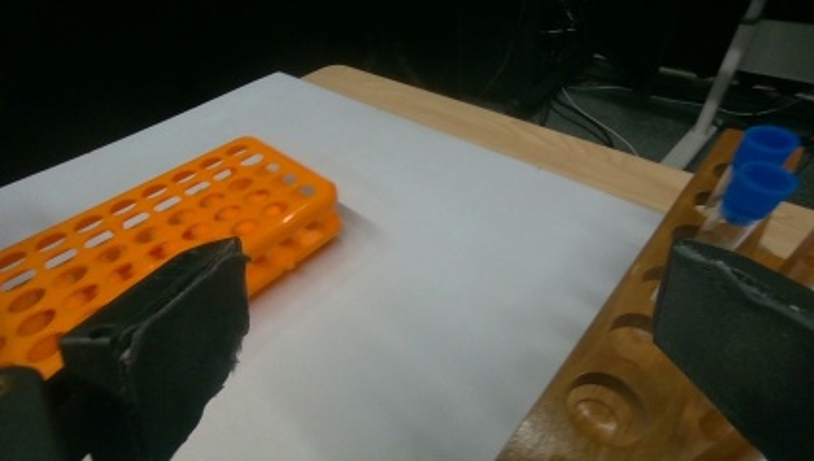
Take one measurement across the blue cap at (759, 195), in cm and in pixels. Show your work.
Physical size: about 1.8 cm
Opposite edges: (735, 169), (772, 210)
Size in the image = sqrt((772 - 735)^2 + (210 - 169)^2) = 55 px
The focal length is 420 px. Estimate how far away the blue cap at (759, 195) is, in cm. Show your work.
Depth = focal length * physical size / size in the image = 420 * 1.8 / 55 = 13.7 cm
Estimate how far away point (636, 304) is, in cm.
15.2
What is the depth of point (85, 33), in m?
0.81
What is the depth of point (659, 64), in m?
1.37
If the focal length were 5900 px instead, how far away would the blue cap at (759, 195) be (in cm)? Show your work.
Depth = focal length * physical size / size in the image = 5900 * 1.8 / 55 = 193.1 cm
